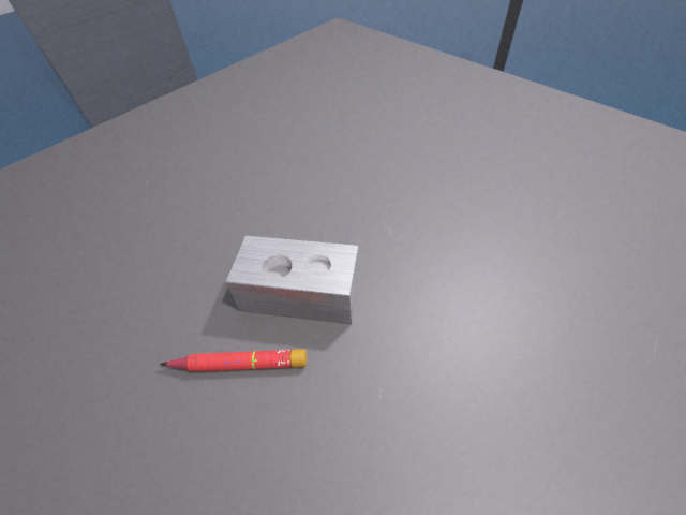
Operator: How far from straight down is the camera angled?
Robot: 39°
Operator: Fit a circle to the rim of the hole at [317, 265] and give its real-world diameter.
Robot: 2 centimetres
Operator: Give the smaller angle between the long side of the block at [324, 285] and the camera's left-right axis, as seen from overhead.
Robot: 9°
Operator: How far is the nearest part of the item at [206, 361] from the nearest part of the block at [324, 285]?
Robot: 3 centimetres
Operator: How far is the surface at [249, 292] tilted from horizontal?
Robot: 90°
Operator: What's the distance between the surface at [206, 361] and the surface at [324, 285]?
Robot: 10 centimetres
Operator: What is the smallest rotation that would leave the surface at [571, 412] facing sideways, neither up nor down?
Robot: 90°
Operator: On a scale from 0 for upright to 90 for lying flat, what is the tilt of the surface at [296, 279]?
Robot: 90°
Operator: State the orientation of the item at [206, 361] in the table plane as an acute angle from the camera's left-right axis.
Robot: 1°
